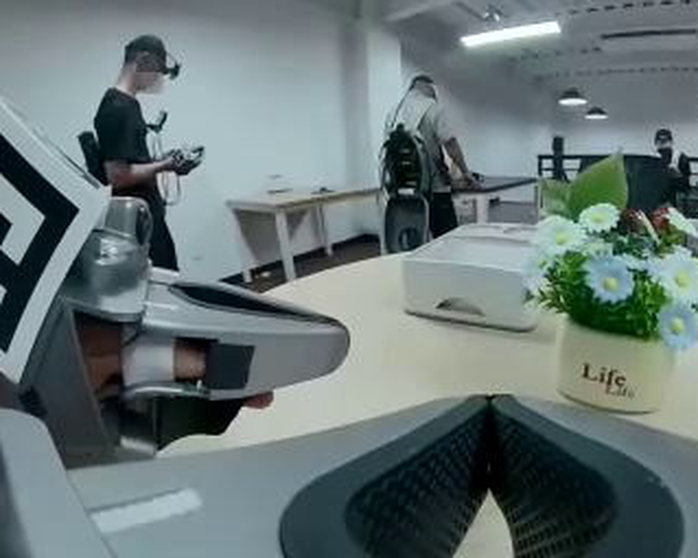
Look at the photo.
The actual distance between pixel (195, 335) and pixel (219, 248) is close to 308 cm.
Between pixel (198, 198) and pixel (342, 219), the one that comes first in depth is pixel (198, 198).
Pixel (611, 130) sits 368 cm from the camera.
